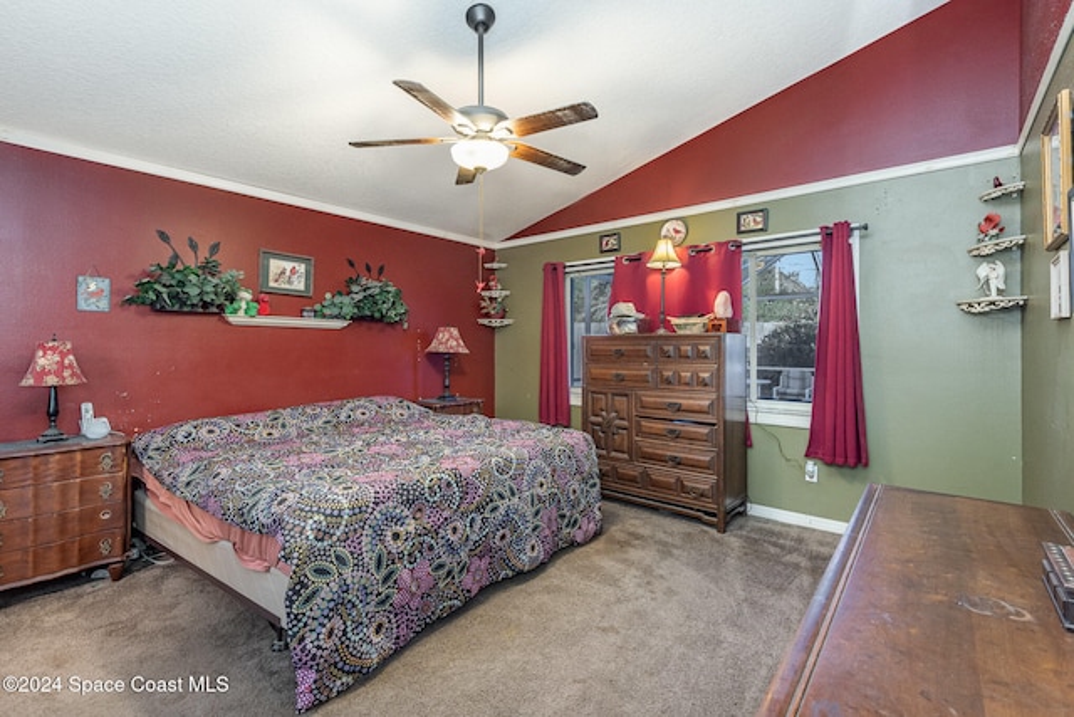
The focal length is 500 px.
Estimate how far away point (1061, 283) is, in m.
1.847
